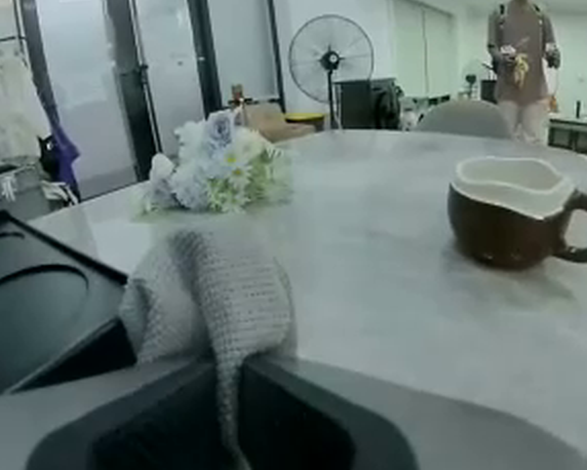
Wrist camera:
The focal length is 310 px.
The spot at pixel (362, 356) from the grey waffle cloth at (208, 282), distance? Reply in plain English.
Somewhere around 109 millimetres.
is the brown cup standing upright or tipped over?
standing upright
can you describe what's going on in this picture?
a gripper is at the edge of a pale round table, with a grey textured cloth at its jaws. a bunch of artificial-looking flowers and a brown cup with a white wavy rim are on the table. behind it there's a big fan, a chair, glass panels and someone standing with their head out of frame.
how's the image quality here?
it's a bit soft and blurry, with a washed-out greenish tint and bright light.
